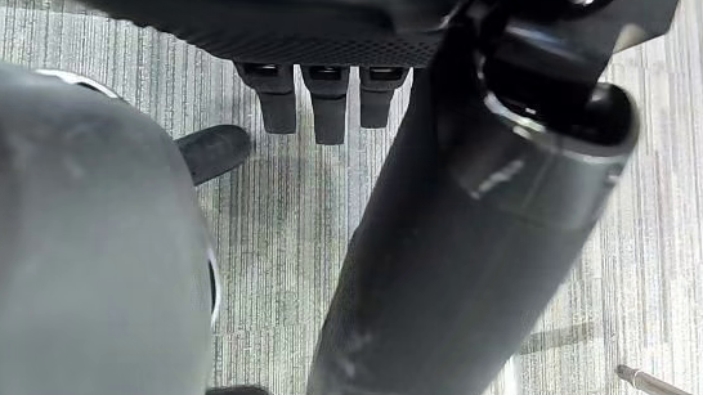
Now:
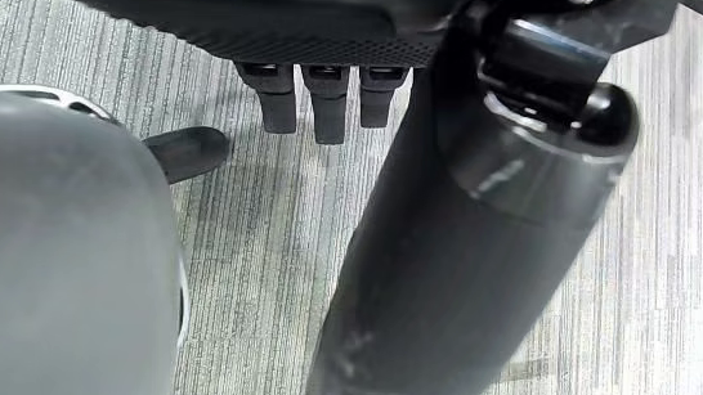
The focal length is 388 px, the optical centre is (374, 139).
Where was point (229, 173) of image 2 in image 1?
[254, 167]
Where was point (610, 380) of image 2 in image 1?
[659, 338]
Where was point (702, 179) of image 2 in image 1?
out of view
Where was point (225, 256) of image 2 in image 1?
[261, 249]
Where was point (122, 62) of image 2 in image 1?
[138, 70]
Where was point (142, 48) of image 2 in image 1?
[155, 54]
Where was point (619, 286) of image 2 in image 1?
[661, 243]
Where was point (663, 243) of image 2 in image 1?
out of view
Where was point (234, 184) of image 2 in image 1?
[261, 178]
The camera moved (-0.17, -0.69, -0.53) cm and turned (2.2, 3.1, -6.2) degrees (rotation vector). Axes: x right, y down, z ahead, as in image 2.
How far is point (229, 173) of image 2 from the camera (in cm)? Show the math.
Match in image 1: (254, 167)
Lens distortion: small
Without the rotation = (254, 167) rotated by (-2.2, -3.1, 6.2) degrees = (227, 168)
Disparity in y = 168 - 173 = -5 px, too small to triangulate
Depth ≈ 61.1 cm
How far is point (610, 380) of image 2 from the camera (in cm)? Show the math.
Match in image 1: (659, 338)
Lens distortion: small
Without the rotation = (659, 338) rotated by (-2.2, -3.1, 6.2) degrees = (610, 378)
Disparity in y = 378 - 380 = -2 px, too small to triangulate
Depth ≈ 90.7 cm
